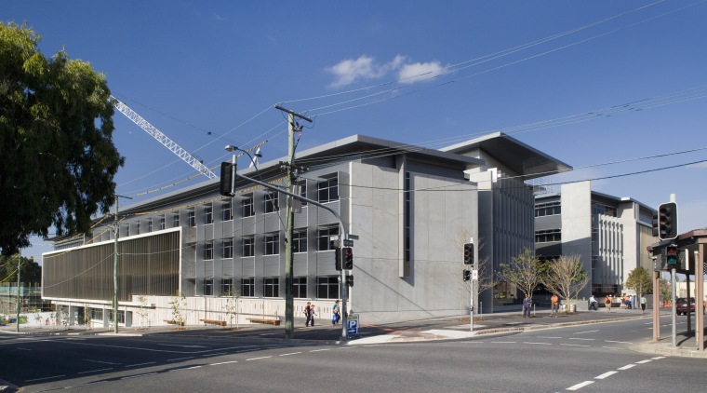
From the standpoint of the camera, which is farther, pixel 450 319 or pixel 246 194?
pixel 246 194

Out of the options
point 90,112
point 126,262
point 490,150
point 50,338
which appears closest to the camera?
point 90,112

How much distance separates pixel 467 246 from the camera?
28641 millimetres

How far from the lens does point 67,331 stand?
207 ft

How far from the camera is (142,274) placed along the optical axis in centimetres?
6656

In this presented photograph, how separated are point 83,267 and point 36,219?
6940 centimetres

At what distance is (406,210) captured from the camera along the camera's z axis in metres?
43.1

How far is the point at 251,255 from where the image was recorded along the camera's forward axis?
5147 centimetres

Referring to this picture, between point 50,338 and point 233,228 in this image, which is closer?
point 50,338

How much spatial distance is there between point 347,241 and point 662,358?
565 inches

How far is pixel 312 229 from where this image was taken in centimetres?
4381

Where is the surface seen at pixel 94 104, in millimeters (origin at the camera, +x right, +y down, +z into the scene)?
(-7416, -2623, 17875)

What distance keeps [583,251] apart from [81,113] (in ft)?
223

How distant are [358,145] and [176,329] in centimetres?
1924

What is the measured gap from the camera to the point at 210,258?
5712 centimetres

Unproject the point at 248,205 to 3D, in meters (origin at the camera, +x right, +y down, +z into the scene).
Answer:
(-8.74, 0.74, 52.12)

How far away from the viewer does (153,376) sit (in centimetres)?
1554

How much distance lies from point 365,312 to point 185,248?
25.4m

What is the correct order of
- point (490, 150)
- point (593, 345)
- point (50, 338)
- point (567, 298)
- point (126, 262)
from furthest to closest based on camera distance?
1. point (126, 262)
2. point (490, 150)
3. point (567, 298)
4. point (50, 338)
5. point (593, 345)

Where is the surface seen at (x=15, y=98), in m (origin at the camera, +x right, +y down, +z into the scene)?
(-8.72, -2.53, 16.11)

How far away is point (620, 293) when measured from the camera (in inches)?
3125

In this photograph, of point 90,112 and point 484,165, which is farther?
point 484,165

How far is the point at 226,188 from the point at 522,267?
128ft
